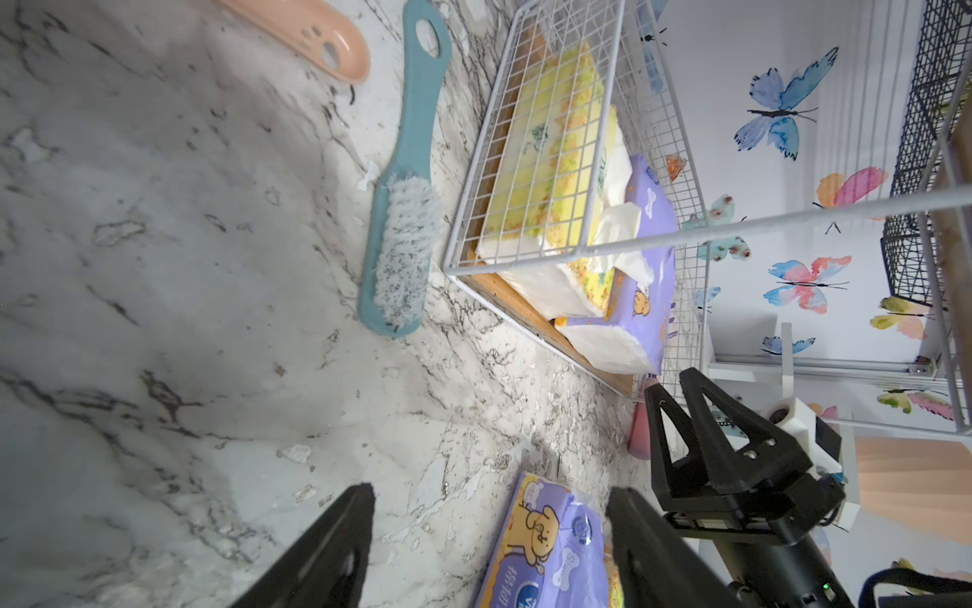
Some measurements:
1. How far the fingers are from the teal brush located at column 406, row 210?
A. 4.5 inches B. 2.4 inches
A. 4.5 inches
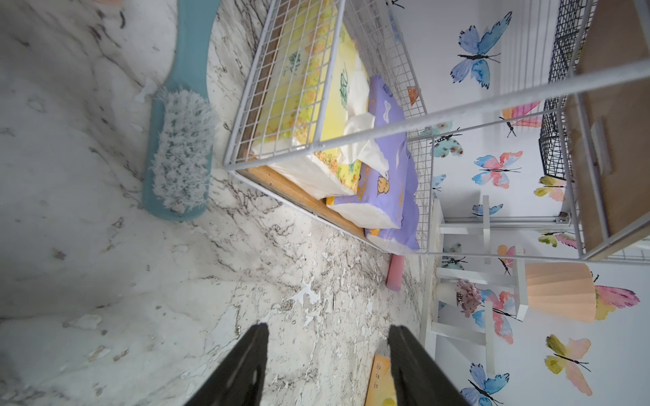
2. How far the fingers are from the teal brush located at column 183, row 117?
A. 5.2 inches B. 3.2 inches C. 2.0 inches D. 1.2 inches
A. 5.2 inches
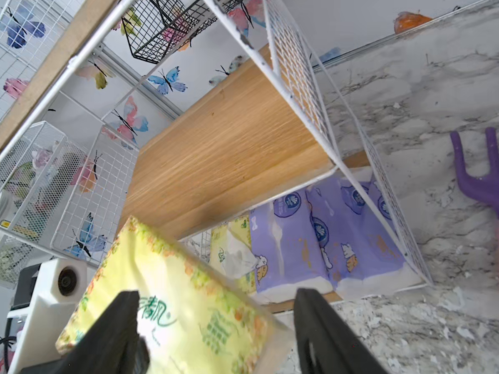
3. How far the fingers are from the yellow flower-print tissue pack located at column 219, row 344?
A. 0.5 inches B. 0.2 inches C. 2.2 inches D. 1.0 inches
C. 2.2 inches
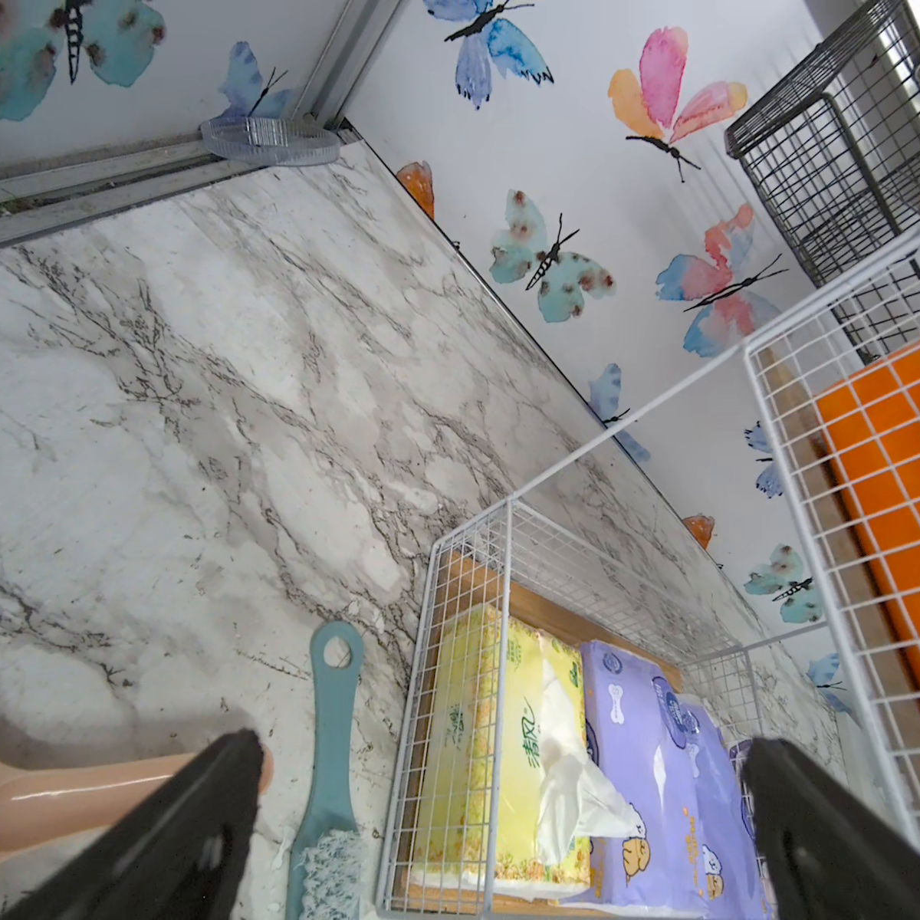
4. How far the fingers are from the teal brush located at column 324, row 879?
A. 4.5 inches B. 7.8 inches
B. 7.8 inches
